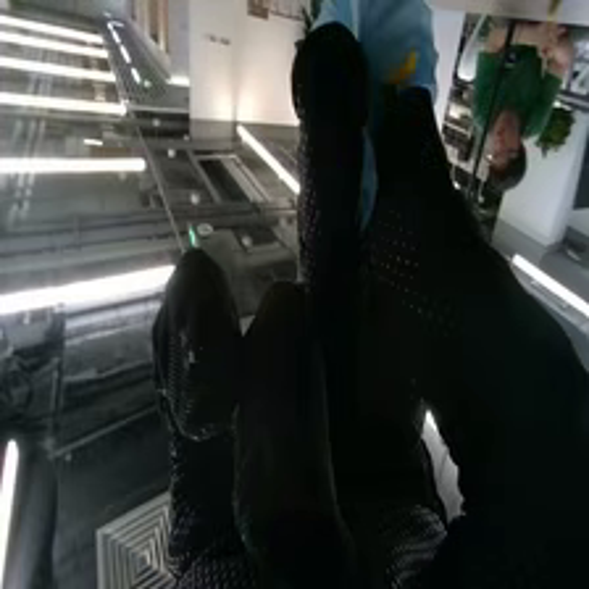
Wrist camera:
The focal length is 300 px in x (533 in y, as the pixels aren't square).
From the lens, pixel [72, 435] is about 2.32 metres away.
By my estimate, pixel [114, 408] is 2.49 metres from the camera.
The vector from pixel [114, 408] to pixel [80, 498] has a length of 0.47 metres.
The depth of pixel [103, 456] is 2.29 metres.
